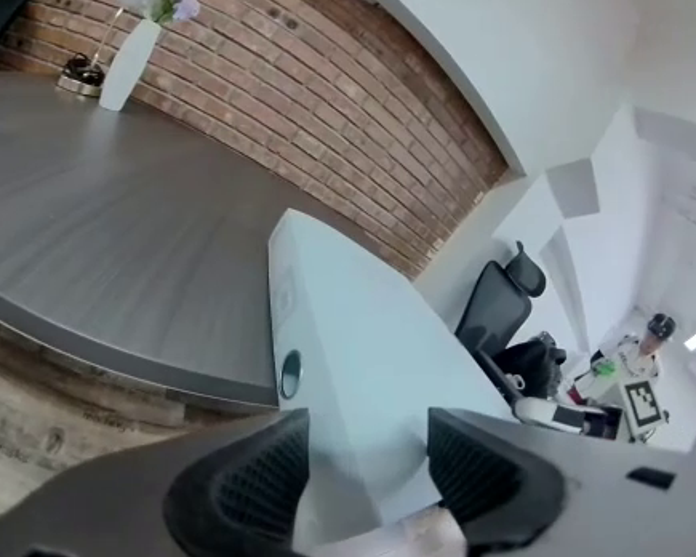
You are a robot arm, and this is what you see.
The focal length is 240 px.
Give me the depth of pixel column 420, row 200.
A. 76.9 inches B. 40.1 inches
B. 40.1 inches
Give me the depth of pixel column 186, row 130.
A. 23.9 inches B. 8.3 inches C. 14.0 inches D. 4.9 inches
A. 23.9 inches
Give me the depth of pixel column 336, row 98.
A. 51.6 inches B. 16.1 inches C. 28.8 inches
C. 28.8 inches
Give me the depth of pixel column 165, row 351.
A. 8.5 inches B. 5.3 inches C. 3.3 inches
B. 5.3 inches
